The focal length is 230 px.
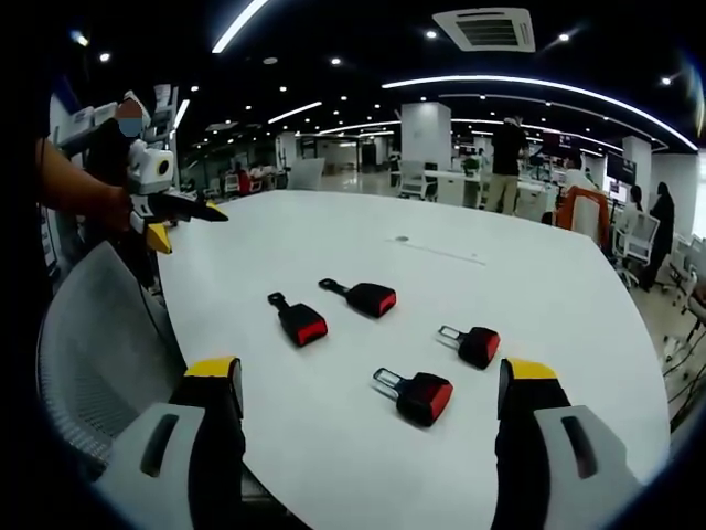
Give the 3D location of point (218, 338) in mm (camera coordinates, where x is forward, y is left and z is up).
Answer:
(304, 223, -121)

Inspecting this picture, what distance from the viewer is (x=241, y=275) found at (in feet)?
1.644

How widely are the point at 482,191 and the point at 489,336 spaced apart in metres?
2.760

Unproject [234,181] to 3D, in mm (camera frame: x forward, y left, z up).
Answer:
(4360, 2752, 1728)

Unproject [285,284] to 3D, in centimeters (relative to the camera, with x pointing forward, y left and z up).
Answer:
(46.1, 15.5, -4.8)

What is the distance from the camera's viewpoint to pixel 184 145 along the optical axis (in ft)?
14.126

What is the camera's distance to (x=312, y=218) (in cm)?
96.4

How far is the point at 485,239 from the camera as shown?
691 mm

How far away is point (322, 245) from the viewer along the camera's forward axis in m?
0.658

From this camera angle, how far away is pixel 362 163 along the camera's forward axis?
5868 millimetres

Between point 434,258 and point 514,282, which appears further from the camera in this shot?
point 434,258

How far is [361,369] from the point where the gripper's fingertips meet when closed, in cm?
15.7

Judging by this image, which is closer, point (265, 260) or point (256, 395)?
point (256, 395)

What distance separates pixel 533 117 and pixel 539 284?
6227 millimetres

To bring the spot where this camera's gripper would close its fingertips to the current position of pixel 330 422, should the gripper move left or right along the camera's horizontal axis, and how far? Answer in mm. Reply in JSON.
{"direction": "left", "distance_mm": 35}

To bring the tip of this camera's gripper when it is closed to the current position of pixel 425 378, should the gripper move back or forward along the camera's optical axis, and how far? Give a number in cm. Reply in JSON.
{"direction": "forward", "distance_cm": 9.0}

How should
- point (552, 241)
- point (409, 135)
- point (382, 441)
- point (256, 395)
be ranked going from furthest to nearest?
point (409, 135) > point (552, 241) > point (256, 395) > point (382, 441)

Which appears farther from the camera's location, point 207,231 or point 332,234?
point 207,231

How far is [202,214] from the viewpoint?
0.998 feet

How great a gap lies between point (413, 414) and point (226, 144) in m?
7.047

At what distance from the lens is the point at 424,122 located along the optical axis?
4360mm

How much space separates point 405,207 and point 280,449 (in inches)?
42.48

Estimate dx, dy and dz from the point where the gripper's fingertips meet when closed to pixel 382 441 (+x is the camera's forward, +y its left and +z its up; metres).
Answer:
(0.050, -0.016, -0.111)

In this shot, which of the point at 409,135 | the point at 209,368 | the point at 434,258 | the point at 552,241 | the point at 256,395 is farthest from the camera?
the point at 409,135

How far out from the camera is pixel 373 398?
0.226 metres

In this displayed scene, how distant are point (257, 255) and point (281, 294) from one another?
0.242 m

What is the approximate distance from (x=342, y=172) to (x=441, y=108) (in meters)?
3.061
